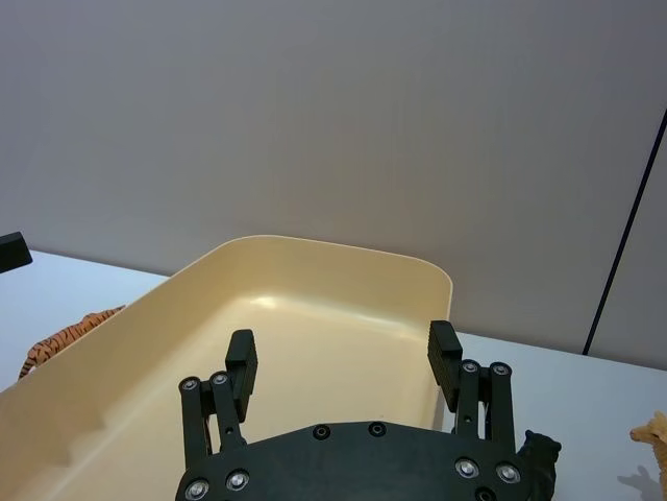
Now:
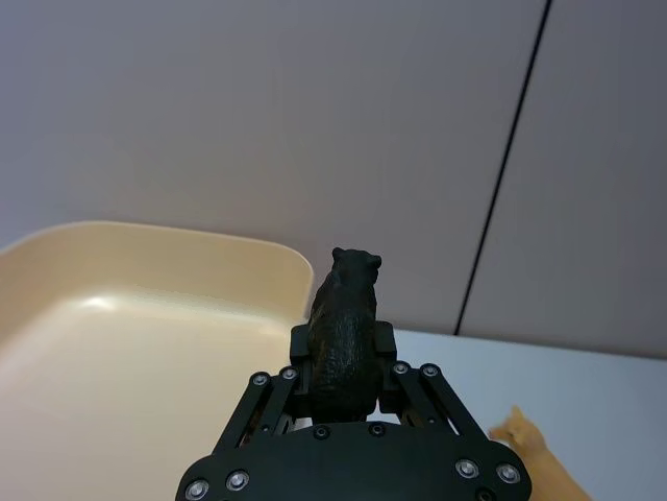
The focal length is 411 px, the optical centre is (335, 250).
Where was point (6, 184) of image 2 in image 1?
[203, 204]
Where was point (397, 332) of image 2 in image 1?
[525, 346]
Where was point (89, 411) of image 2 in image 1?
[266, 384]
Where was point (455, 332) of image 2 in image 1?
[584, 352]
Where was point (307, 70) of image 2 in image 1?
[456, 111]
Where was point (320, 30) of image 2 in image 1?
[470, 78]
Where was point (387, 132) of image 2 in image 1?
[524, 161]
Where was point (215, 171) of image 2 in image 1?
[368, 195]
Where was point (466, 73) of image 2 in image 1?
[604, 108]
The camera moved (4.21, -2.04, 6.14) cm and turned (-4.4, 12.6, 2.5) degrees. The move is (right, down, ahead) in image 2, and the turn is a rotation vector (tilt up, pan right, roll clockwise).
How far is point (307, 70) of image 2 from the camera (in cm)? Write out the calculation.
Same point in image 1: (456, 111)
Lens distortion: small
With the camera's turn undone = (456, 111) rotated by (4.4, -12.6, -2.5) degrees = (358, 78)
Disparity in x = 358 - 307 = 51 px
Pixels from centre = 358 - 335 = 23 px
Depth = (focal length · move right - pixels from centre · move ahead) / disparity = (411 · 4.21 - 23 · 6.14) / 51 = (1730.31 - 141.22) / 51 = 1589.09 / 51 = 31.2 cm
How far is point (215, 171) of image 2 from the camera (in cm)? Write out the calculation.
Same point in image 1: (368, 195)
Lens distortion: small
With the camera's turn undone = (368, 195) rotated by (4.4, -12.6, -2.5) degrees = (274, 162)
Disparity in x = 274 - 215 = 59 px
Pixels from centre = 274 - 335 = -61 px
Depth = (focal length · move right - pixels from centre · move ahead) / disparity = (411 · 4.21 - (-61) · 6.14) / 59 = (1730.31 - (-374.54)) / 59 = 2104.85 / 59 = 35.7 cm
